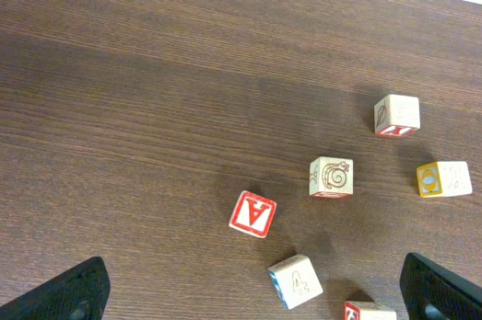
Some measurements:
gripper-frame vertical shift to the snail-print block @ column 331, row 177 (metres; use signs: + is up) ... -0.049
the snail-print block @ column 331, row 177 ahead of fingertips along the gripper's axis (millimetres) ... 156
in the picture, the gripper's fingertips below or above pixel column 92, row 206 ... below
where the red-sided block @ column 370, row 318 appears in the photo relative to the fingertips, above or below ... below
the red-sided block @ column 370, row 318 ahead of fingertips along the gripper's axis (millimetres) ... 88
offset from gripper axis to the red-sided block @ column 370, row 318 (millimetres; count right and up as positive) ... (91, -140)
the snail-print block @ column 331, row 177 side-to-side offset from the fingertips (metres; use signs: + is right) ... 0.065
